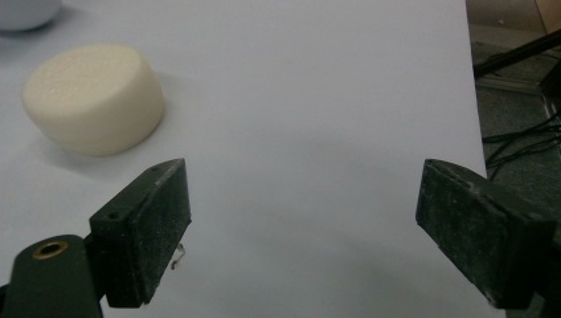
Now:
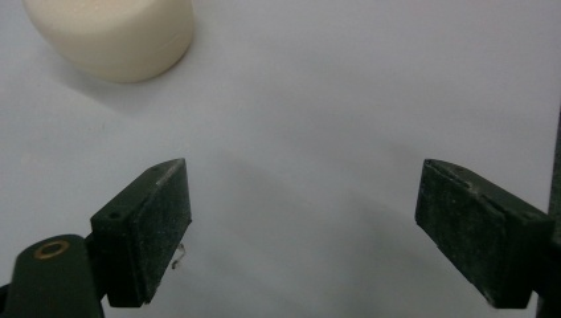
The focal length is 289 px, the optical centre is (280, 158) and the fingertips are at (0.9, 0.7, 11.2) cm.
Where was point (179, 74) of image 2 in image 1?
[152, 142]
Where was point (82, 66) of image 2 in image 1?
[68, 145]
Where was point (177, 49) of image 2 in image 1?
[150, 122]
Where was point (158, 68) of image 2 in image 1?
[133, 138]
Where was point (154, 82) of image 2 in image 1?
[130, 151]
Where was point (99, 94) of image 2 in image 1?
[81, 168]
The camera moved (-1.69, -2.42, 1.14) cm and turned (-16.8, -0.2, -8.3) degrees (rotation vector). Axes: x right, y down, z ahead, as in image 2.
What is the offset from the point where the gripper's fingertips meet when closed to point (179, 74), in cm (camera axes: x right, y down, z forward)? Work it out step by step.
Same point in image 1: (152, 142)
Lens distortion: small
With the camera's turn undone = (152, 142) rotated by (16.8, 0.2, 8.3) degrees = (154, 33)
Parallax in y = 33 - 74 = -41 px
Pixels from centre = 33 - 158 = -125 px
Depth = (focal length · move down - pixels from centre · move ahead) / parallax = (289 · (-2.42) - (-125) · 1.14) / (-41) = (-699.38 - (-142.5)) / (-41) = -556.88 / (-41) = 13.6 cm
Right of the camera = (x - centre x) · depth / focal length = (179 - 280) · 13.6 / 289 = -4.8 cm
Down from the camera = (y - centre y) · depth / focal length = (74 - 158) · 13.6 / 289 = -4.0 cm
Offset = (right, down, depth) - fingertips = (-4.8, -4.0, 13.6) - (0.9, 0.7, 11.2) = (-5.7, -4.7, 2.4) cm
Between the fingers? no
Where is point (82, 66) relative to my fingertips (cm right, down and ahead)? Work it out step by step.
Same point in image 1: (68, 145)
Lens distortion: small
With the camera's turn undone = (68, 145) rotated by (16.8, 0.2, 8.3) degrees = (64, 23)
Parallax in y = 23 - 66 = -43 px
Pixels from centre = 23 - 158 = -135 px
Depth = (focal length · move down - pixels from centre · move ahead) / parallax = (289 · (-2.42) - (-135) · 1.14) / (-43) = (-699.38 - (-153.9)) / (-43) = -545.48 / (-43) = 12.7 cm
Right of the camera = (x - centre x) · depth / focal length = (82 - 280) · 12.7 / 289 = -8.7 cm
Down from the camera = (y - centre y) · depth / focal length = (66 - 158) · 12.7 / 289 = -4.0 cm
Offset = (right, down, depth) - fingertips = (-8.7, -4.0, 12.7) - (0.9, 0.7, 11.2) = (-9.6, -4.7, 1.5) cm
Between the fingers? no
